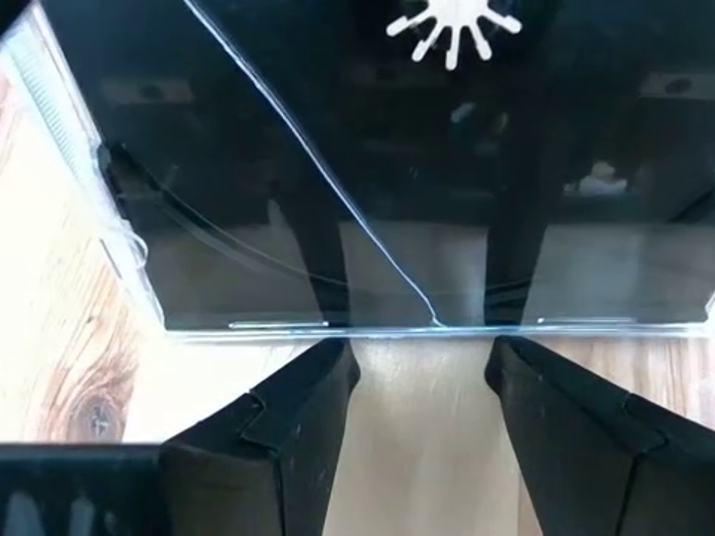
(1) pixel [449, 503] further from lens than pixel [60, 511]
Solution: Yes.
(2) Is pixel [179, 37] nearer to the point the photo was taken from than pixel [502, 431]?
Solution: Yes.
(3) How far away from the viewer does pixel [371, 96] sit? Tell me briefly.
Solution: 6.5 centimeters or so.
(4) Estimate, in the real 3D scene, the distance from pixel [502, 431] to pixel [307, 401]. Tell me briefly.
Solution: Around 4.7 centimeters.
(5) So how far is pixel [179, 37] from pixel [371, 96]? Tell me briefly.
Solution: 2.5 centimeters or so.
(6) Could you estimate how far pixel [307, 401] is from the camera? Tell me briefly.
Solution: Depth: 7.3 centimeters.
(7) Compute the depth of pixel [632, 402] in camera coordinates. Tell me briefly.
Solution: 6.9 centimeters, roughly.
